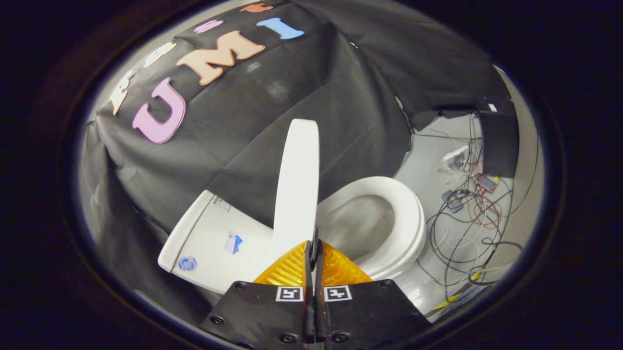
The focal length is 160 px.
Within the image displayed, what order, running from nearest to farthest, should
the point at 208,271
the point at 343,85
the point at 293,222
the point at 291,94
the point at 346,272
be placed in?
the point at 346,272 < the point at 293,222 < the point at 208,271 < the point at 291,94 < the point at 343,85

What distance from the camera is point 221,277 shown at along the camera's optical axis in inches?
9.79

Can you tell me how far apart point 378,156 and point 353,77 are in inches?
20.69

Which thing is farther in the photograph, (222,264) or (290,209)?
(222,264)

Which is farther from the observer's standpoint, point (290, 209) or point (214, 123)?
point (214, 123)

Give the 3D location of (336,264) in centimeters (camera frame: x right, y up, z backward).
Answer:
(1.4, -6.7, -9.8)

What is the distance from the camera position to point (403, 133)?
0.841 m

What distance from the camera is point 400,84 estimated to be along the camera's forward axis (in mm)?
754

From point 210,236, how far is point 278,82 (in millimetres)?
698

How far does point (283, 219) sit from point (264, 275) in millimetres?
61

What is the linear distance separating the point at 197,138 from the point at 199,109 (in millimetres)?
143

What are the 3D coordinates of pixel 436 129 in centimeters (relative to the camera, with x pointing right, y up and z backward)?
(84.1, 41.5, -81.7)

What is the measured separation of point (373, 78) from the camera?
2.270ft

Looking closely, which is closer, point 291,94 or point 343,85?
point 291,94

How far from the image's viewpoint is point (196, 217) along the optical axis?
0.316 m

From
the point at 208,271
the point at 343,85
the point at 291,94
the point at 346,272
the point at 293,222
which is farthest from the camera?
the point at 343,85

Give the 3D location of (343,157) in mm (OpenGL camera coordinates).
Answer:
(136, 134, -751)

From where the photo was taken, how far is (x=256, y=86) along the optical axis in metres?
0.521

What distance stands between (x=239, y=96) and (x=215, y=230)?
1.896 ft

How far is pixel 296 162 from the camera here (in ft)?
0.480

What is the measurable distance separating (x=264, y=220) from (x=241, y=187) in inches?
8.53

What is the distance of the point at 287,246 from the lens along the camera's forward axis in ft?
0.421

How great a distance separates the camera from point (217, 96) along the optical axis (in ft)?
1.544
